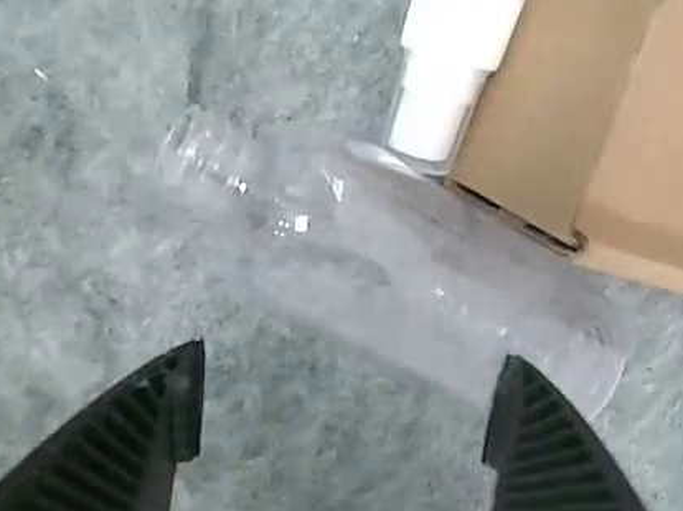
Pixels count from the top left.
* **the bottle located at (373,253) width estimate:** 0.05 meters
